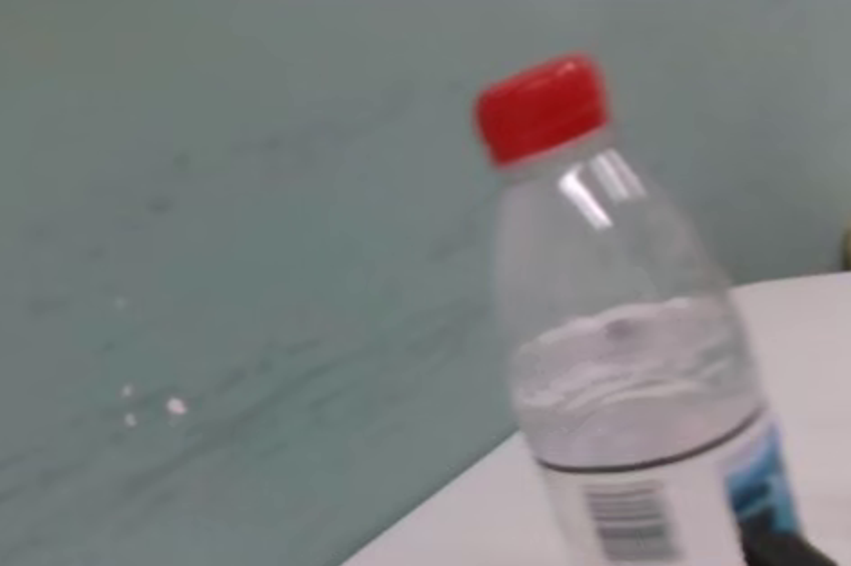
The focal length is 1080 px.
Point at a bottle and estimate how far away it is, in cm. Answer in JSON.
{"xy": [639, 402], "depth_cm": 27.7}
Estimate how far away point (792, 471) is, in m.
0.519
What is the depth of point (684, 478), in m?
0.280
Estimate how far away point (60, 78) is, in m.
0.493
